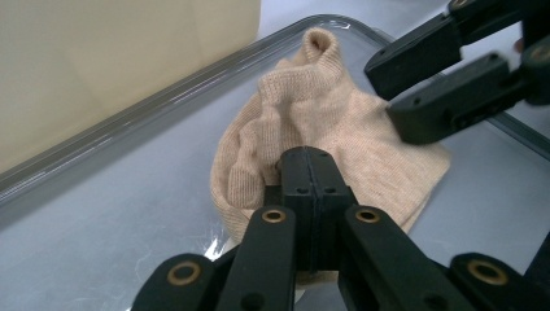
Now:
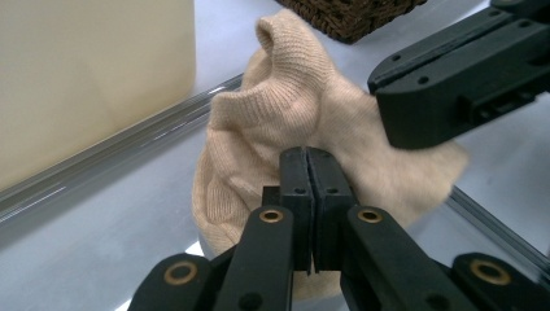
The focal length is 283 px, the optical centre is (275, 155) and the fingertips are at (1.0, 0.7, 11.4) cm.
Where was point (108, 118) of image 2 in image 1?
[197, 53]
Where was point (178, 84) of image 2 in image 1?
[246, 30]
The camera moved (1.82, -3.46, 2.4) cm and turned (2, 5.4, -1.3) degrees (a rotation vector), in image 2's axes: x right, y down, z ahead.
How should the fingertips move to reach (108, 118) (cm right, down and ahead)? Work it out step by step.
Match in image 1: (197, 53)
Lens distortion: small
Without the rotation = (197, 53) rotated by (-2, -5.4, 1.3) degrees = (171, 59)
Disparity in x = 171 - 108 = 63 px
Pixels from centre = 171 - 275 = -104 px
Depth = (focal length · move right - pixels from centre · move ahead) / disparity = (283 · 1.82 - (-104) · 2.4) / 63 = (515.06 - (-249.6)) / 63 = 764.66 / 63 = 12.1 cm
Right of the camera = (x - centre x) · depth / focal length = (108 - 275) · 12.1 / 283 = -7.1 cm
Down from the camera = (y - centre y) · depth / focal length = (118 - 155) · 12.1 / 283 = -1.6 cm
From the fingertips = (right, down, depth) - fingertips = (-7.1, -1.6, 12.1) - (1.0, 0.7, 11.4) = (-8.1, -2.3, 0.7) cm
Between the fingers? no
